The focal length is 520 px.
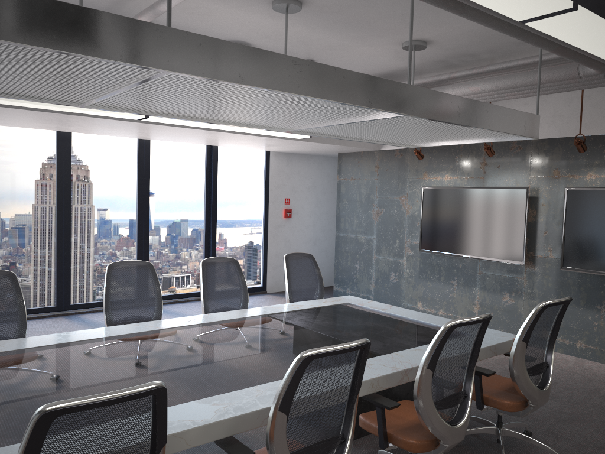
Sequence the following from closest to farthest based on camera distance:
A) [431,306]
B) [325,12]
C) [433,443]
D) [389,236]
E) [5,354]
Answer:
[433,443] < [5,354] < [325,12] < [431,306] < [389,236]

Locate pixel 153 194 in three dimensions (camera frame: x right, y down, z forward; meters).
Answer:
(-2.31, -0.50, 8.12)

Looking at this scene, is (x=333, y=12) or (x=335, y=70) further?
(x=333, y=12)

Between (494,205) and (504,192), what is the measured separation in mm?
206

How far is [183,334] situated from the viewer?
12.3 ft

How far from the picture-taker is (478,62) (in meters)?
6.02

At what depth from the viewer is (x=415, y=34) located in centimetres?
506

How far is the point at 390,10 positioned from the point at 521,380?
3.09 meters

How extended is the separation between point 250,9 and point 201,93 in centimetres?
195

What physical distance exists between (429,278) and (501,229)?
1.44 metres

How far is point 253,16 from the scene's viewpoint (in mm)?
4673

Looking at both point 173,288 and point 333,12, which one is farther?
point 173,288

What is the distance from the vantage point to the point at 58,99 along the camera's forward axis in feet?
10.7

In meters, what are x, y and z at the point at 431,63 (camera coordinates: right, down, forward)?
(1.51, -1.90, 6.11)

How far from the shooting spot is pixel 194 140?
7804 mm

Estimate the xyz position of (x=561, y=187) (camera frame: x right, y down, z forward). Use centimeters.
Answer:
(305, -47, 616)

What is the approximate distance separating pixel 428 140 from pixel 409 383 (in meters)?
2.21

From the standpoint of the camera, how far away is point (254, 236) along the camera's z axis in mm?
9271

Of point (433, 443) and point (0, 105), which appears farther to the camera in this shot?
point (0, 105)

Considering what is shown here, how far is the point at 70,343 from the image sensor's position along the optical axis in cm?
346

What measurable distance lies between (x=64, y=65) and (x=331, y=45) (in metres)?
3.64

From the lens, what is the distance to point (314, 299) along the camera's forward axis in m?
5.49

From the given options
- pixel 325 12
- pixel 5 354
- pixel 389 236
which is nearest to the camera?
pixel 5 354
